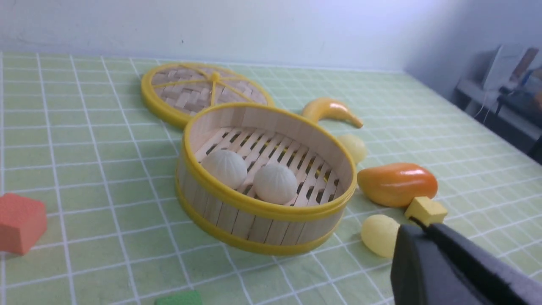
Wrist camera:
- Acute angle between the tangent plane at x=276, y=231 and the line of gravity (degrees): 3
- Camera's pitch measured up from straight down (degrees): 58
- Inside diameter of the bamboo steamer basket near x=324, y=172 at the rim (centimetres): 20.4
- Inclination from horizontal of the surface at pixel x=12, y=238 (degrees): 88
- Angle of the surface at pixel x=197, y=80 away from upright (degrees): 83
